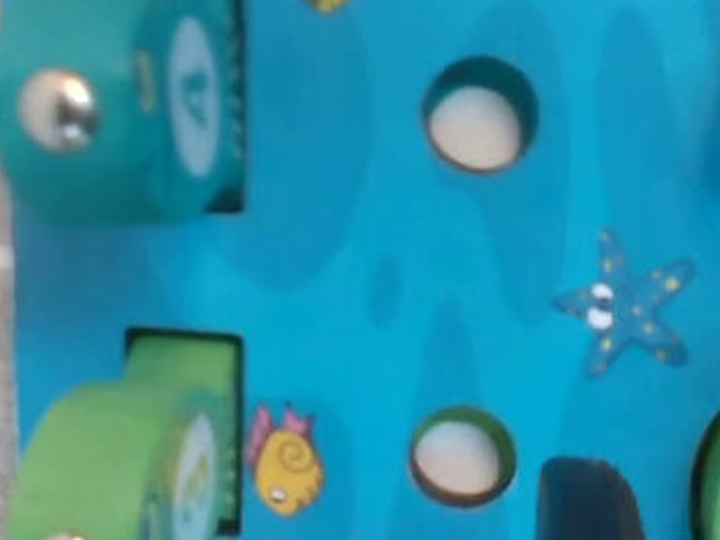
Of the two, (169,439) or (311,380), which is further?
(311,380)

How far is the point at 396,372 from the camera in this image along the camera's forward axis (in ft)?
0.457

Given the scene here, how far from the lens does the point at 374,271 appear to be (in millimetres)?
137

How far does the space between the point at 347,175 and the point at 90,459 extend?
0.137 feet

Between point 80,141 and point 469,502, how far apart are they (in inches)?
2.53

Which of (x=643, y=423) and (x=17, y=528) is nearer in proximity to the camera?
(x=17, y=528)

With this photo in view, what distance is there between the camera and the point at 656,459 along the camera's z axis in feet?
0.448

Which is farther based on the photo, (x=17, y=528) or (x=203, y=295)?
(x=203, y=295)

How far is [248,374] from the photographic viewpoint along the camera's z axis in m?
0.142

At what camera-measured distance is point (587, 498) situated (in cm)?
10.3

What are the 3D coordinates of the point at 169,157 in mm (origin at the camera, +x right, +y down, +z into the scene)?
(-17, -10, 112)

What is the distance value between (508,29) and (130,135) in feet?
0.148

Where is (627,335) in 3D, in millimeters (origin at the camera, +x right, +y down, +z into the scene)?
(29, 7, 134)

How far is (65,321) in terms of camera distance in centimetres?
14.4

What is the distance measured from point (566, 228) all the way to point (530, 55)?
19 millimetres

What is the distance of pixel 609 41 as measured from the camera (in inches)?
5.04

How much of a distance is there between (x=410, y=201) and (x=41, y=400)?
5.0 centimetres

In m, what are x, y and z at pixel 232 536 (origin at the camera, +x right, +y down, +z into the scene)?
(-0.015, 0.032, 0.147)

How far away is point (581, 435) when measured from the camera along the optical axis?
0.451 feet

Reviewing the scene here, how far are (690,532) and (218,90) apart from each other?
71mm

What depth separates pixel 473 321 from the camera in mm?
137
